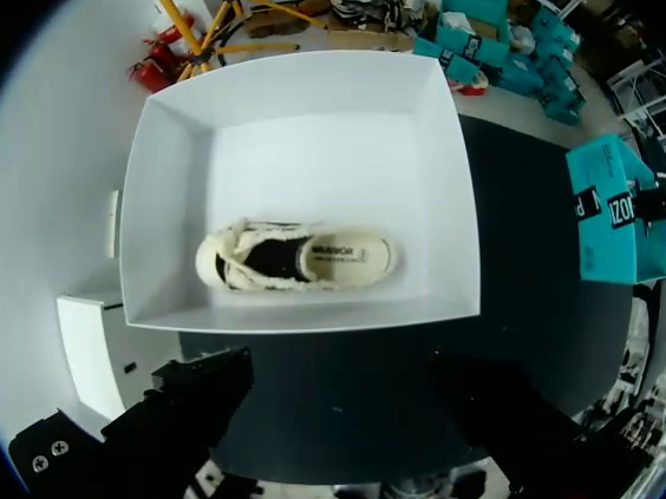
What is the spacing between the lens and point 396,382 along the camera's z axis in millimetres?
331

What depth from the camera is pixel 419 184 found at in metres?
0.34

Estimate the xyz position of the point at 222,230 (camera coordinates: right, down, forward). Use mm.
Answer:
(-139, -25, 294)

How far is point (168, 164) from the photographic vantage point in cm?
29.2

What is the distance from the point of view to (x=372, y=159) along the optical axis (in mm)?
347

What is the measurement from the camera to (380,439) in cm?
32.5

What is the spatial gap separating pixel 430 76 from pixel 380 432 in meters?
0.53

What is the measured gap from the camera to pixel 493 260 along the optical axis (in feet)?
1.11

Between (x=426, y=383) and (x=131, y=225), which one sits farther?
(x=426, y=383)

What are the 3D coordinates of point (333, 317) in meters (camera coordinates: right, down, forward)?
(0.000, 0.068, 0.242)

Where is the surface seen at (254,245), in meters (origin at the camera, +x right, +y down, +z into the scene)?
(-0.088, -0.005, 0.271)

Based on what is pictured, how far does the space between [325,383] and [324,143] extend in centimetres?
35.9

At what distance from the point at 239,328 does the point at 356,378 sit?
0.687ft

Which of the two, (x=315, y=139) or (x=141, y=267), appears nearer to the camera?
(x=141, y=267)

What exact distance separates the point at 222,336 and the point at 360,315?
228mm

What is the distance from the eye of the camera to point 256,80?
256 mm

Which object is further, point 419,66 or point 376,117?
point 376,117

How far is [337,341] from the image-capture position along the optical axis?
1.104 ft

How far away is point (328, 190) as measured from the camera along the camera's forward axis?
0.35m

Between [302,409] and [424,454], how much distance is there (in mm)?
250

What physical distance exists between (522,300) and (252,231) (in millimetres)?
437
